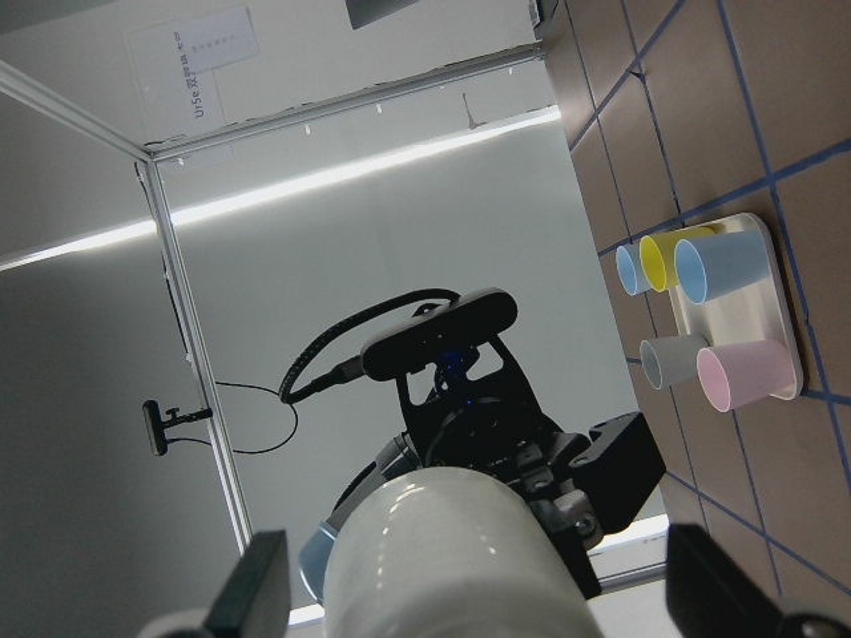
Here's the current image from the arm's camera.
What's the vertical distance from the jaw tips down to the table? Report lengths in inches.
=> 15.1
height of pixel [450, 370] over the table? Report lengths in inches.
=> 14.9
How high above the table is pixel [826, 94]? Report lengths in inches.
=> 0.0
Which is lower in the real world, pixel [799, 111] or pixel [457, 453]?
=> pixel [799, 111]
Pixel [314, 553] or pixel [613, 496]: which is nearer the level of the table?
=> pixel [613, 496]
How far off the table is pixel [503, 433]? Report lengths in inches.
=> 14.2
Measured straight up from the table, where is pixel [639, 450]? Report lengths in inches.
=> 12.3
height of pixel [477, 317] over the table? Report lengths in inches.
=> 14.0
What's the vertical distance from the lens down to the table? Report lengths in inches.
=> 14.9
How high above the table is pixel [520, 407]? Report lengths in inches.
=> 13.7
